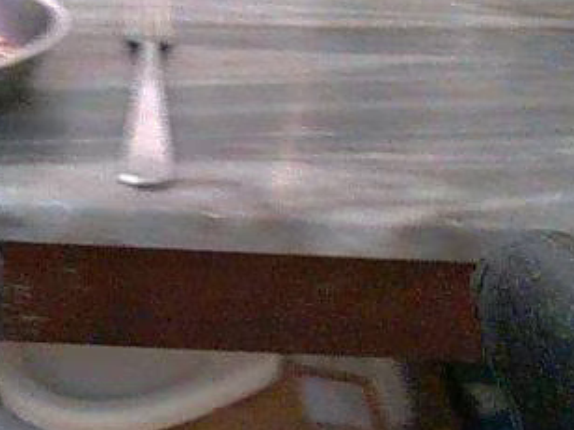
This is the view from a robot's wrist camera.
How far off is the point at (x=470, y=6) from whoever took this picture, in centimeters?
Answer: about 51.0 centimeters
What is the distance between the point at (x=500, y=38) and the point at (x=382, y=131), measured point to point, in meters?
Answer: about 0.171 meters
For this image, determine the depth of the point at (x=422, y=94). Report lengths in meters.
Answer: about 0.361 meters
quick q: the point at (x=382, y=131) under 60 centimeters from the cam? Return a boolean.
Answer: true
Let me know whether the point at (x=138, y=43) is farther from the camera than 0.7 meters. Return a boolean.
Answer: false
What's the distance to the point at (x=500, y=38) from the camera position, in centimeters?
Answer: about 45.4 centimeters
